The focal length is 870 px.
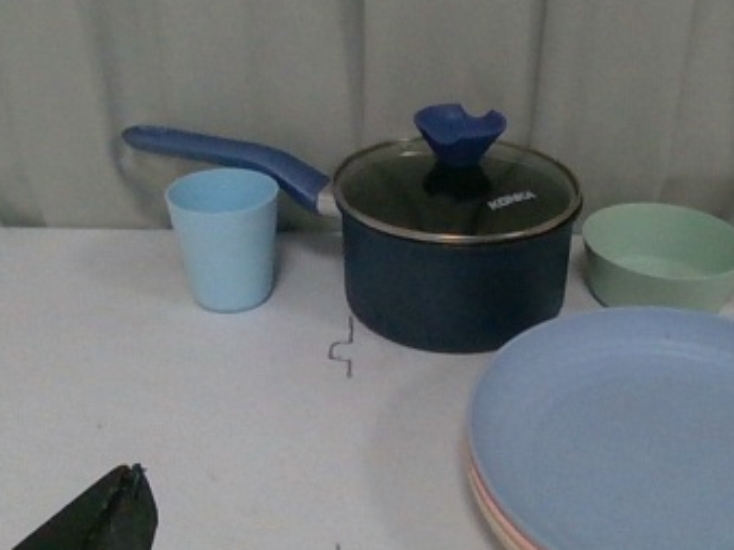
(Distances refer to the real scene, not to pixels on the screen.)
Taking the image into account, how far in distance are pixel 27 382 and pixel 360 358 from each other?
0.692 feet

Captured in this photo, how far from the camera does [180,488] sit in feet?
1.530

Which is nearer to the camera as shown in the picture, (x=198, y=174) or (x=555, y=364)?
(x=555, y=364)

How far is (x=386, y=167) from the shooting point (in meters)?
0.605

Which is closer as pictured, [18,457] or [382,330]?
[18,457]

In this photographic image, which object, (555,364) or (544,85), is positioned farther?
(544,85)

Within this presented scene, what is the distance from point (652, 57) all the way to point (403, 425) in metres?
0.321

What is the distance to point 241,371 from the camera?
21.98 inches

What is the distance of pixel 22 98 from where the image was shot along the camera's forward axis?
0.651m

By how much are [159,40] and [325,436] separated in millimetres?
314

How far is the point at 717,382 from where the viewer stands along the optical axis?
0.504 metres

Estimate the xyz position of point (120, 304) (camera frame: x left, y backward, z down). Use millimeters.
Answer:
(176, -627, 21)

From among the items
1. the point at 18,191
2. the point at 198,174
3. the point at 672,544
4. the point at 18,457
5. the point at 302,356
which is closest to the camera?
the point at 672,544

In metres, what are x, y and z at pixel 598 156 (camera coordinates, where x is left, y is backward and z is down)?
(-0.179, -0.662, -0.091)

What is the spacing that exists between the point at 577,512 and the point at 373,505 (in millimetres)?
105

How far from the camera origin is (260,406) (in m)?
0.527

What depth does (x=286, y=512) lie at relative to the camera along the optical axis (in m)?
0.448

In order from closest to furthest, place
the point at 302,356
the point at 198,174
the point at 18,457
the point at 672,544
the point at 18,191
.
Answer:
the point at 672,544, the point at 18,457, the point at 302,356, the point at 198,174, the point at 18,191

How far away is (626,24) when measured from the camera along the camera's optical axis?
59.6 centimetres

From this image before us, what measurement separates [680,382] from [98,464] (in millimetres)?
340

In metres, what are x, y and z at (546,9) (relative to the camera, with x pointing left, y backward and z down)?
(-0.125, -0.595, -0.183)

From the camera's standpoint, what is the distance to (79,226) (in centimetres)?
72.6

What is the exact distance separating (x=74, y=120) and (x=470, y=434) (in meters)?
0.406
